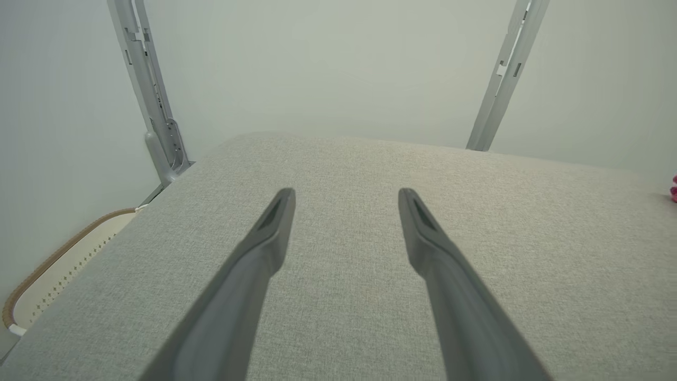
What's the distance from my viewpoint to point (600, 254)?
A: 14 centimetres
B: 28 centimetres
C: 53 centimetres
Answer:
B
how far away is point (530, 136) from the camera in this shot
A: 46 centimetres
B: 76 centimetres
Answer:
B
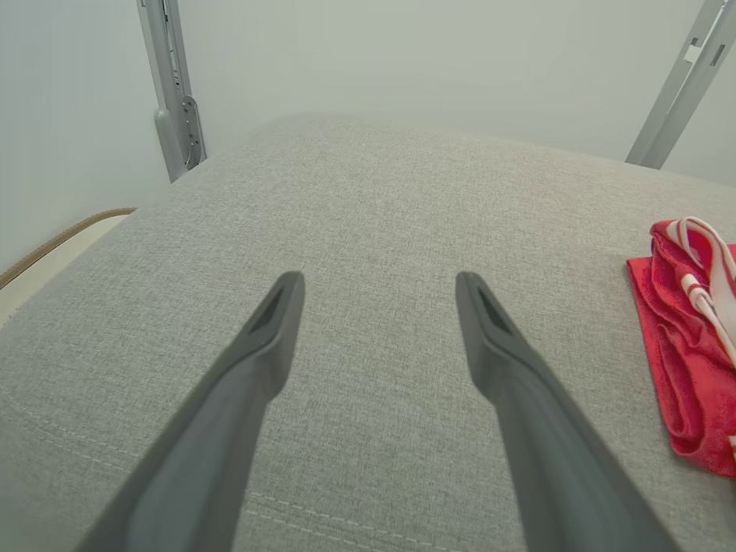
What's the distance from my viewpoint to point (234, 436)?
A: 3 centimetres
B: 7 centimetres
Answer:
B
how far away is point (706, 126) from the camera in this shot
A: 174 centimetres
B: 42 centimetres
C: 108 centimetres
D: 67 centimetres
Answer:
D
